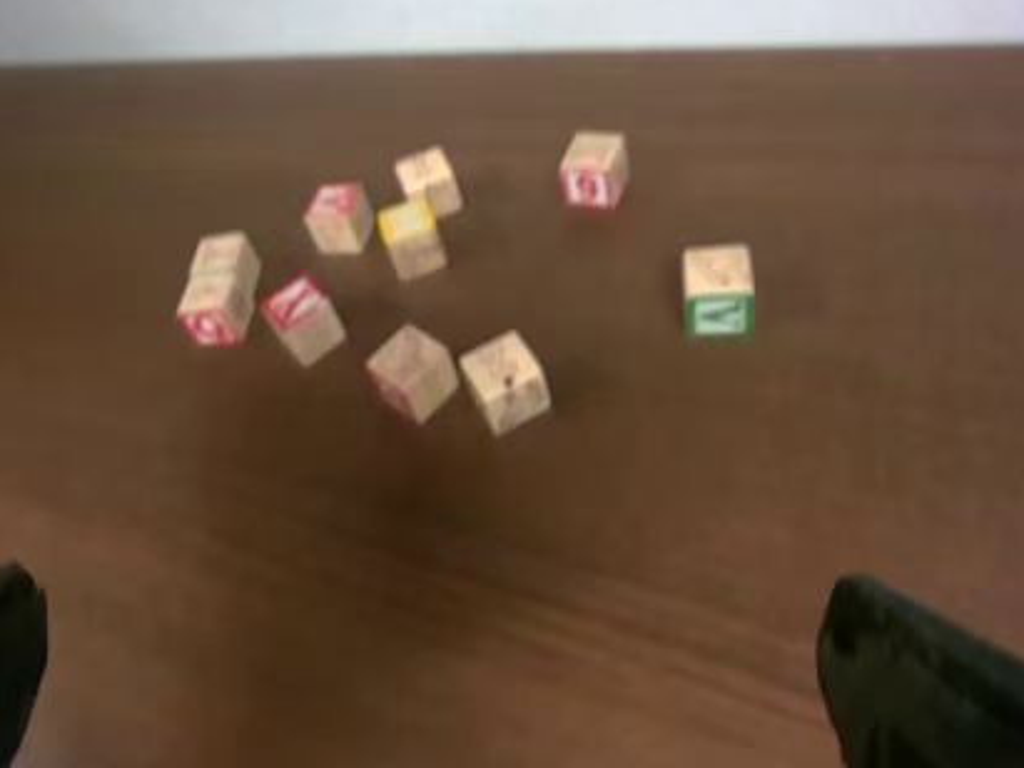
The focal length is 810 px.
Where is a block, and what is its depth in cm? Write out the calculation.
Position in the image: (504, 380)
Edge pixels: (487, 345), (525, 421)
Size in pixels = sqrt((525 - 487)^2 + (421 - 345)^2) = 85 px
Physical size: about 4.0 cm
Distance = focal length * physical size / size in pixels = 810 * 4.0 / 85 = 38.1 cm
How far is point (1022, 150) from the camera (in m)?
0.422
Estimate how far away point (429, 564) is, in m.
0.353
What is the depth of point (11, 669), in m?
0.088
